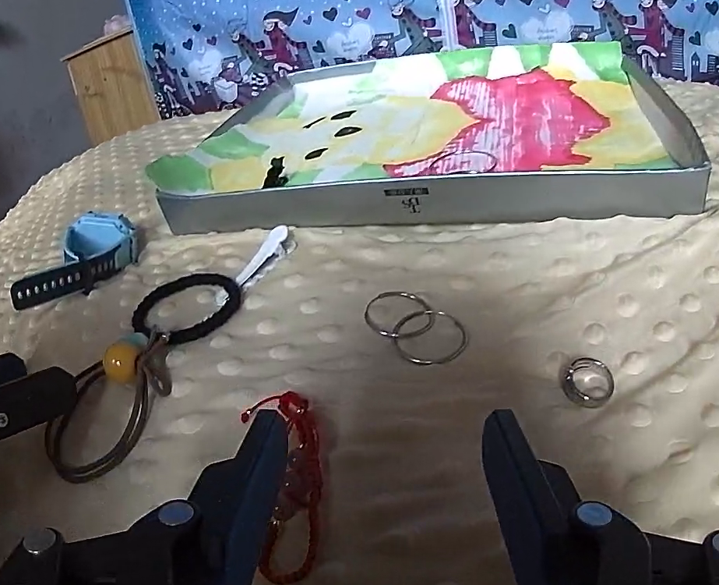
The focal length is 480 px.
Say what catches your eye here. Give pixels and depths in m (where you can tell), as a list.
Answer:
- tray (685, 139): 0.232 m
- red cord bracelet (300, 498)
- thin metal rings (414, 330)

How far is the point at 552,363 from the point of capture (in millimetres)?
170

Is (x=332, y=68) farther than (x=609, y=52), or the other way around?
(x=332, y=68)

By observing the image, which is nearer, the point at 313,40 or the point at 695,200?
the point at 695,200

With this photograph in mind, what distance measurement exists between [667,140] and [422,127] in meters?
0.19

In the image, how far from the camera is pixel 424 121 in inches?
14.65

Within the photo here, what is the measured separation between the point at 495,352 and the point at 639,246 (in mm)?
97

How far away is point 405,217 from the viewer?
255mm

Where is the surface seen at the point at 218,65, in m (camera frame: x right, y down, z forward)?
(-0.324, -0.514, 0.971)

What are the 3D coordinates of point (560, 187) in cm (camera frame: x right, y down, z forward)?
(9.9, -5.2, 21.8)

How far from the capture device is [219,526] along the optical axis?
0.07m

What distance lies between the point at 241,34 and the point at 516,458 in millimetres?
1053

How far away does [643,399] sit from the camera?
14.6cm

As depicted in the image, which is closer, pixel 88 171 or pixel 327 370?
pixel 327 370

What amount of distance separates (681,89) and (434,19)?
1.878ft

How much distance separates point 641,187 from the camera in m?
0.20

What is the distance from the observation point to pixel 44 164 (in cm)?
191.5

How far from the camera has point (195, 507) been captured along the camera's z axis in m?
0.08
